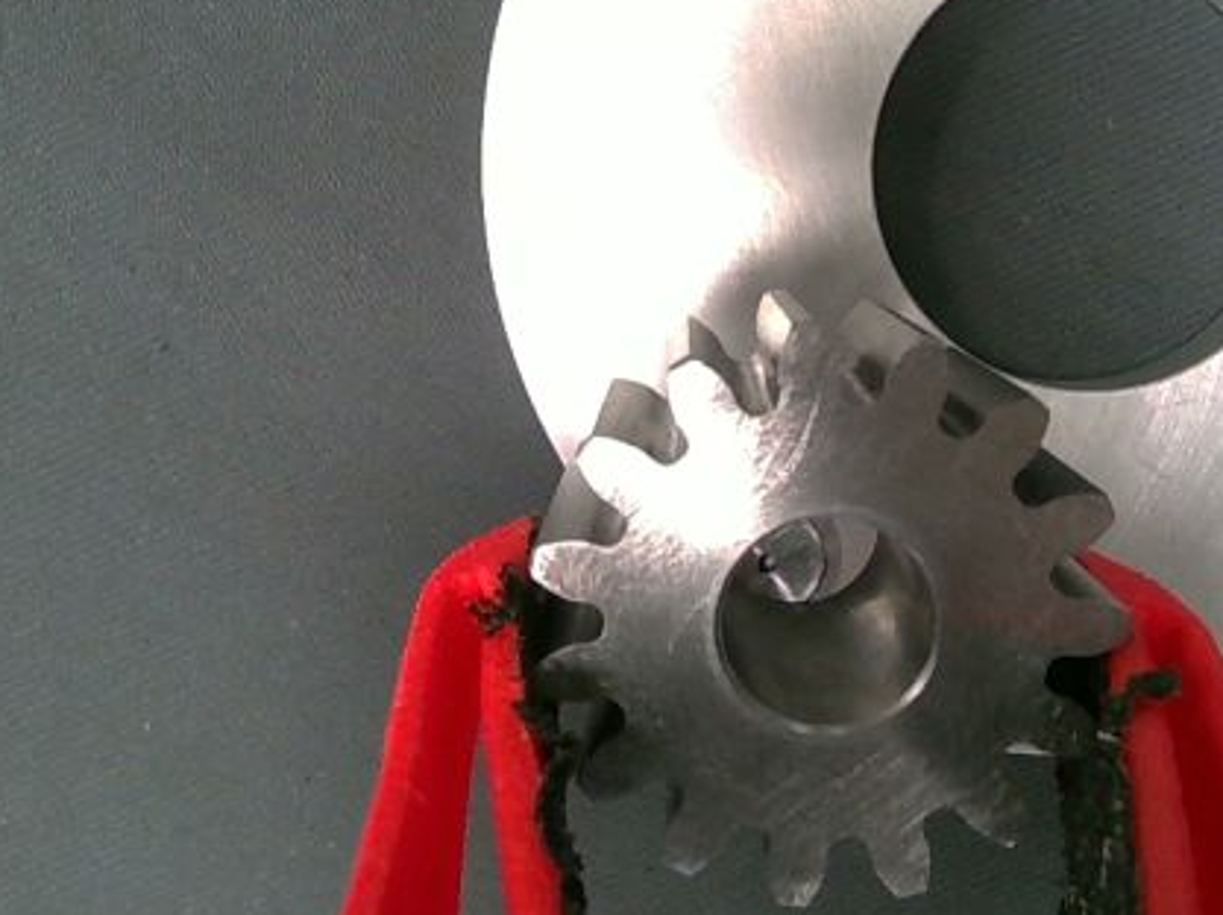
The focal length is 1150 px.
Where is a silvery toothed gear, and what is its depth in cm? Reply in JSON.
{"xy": [813, 488], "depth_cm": 7.6}
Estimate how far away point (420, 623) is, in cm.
8.0
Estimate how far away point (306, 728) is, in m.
0.136
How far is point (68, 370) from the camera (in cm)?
13.1
